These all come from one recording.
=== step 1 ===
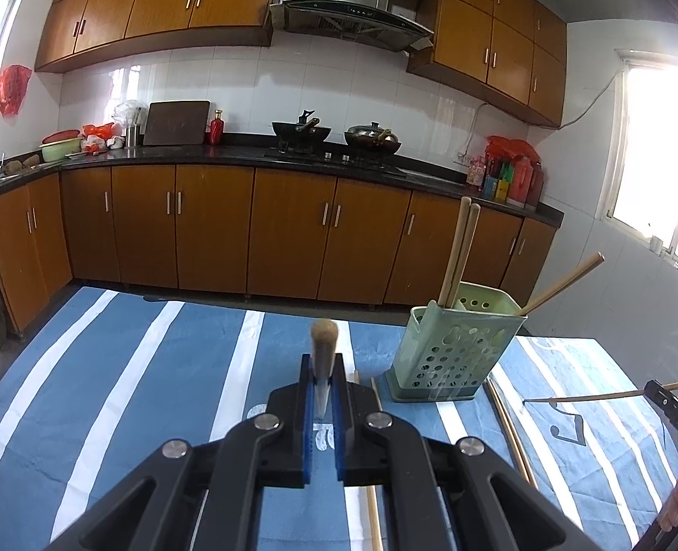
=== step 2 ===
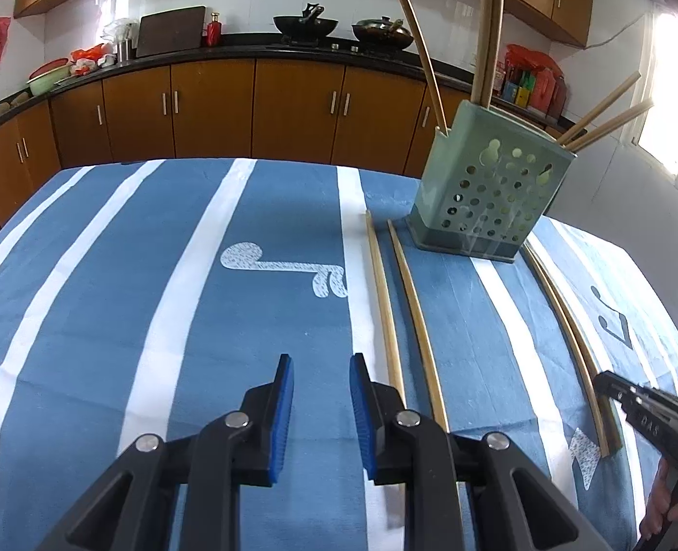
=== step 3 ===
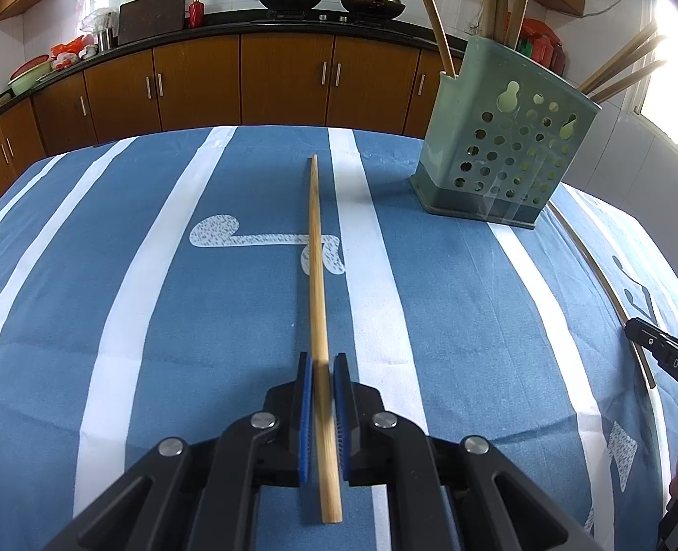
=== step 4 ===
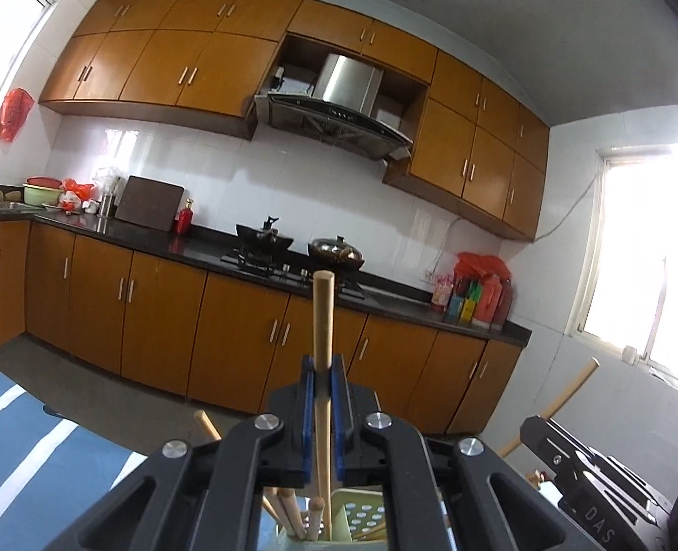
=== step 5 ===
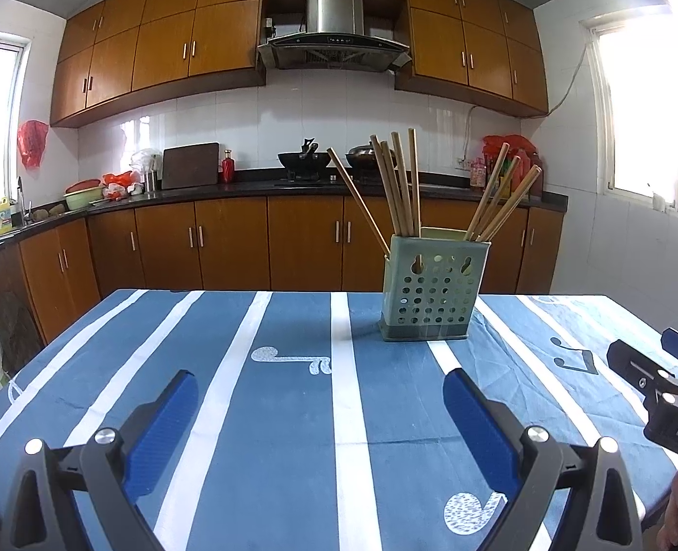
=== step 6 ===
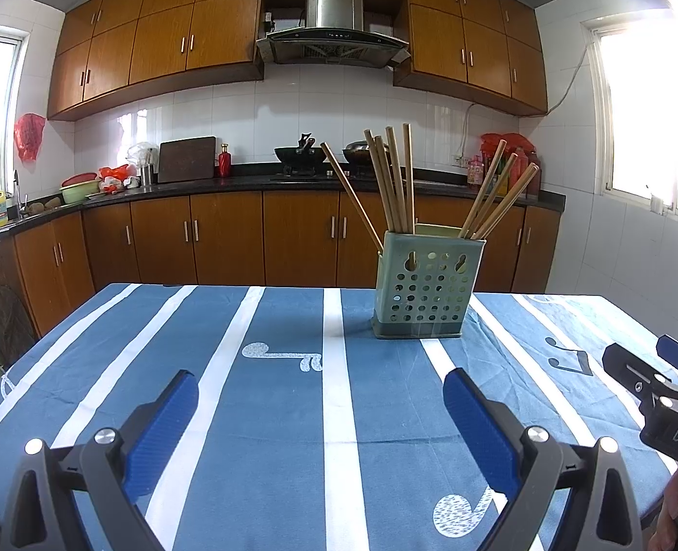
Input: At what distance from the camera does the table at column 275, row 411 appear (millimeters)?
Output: 257 millimeters
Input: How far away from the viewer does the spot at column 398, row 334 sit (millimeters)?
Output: 393 millimeters
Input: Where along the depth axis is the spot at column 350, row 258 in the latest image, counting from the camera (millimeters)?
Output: 1576 millimeters
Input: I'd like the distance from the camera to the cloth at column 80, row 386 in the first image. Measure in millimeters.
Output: 232 millimeters
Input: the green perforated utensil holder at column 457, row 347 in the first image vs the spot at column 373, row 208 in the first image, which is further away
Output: the spot at column 373, row 208 in the first image
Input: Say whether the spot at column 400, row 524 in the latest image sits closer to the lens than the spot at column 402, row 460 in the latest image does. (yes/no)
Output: yes
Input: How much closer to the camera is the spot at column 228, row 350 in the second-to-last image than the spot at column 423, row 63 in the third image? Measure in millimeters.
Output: 701 millimeters
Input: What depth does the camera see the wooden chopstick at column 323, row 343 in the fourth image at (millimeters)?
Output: 104 millimeters
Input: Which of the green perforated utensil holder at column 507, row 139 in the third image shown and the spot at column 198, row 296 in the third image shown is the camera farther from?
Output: the green perforated utensil holder at column 507, row 139 in the third image shown
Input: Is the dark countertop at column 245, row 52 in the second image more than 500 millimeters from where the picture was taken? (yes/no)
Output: yes
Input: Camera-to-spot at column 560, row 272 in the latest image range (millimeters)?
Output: 1659 millimeters
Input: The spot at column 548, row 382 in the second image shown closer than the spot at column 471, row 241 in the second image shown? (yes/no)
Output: yes
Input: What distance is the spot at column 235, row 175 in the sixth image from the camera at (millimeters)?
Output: 1837 millimeters
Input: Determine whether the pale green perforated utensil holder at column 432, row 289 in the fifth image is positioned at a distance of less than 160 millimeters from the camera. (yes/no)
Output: no
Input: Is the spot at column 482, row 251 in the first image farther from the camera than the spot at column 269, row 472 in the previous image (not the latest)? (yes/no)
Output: yes
